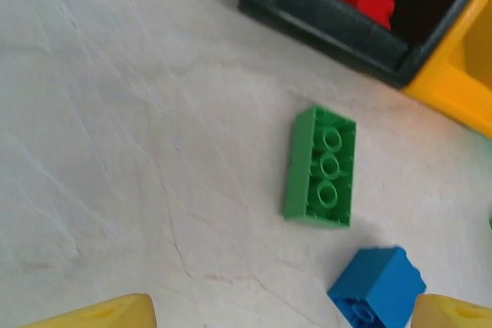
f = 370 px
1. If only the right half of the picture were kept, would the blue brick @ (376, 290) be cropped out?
No
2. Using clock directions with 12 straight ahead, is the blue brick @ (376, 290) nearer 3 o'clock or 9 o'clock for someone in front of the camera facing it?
9 o'clock
